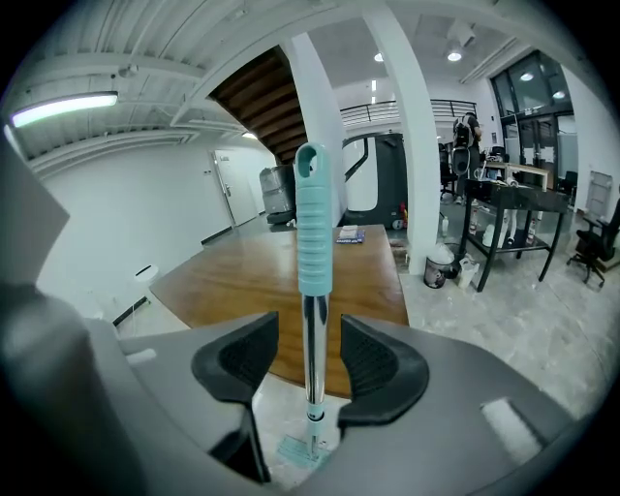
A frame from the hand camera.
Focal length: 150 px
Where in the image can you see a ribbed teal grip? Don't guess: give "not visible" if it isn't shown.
(314, 232)

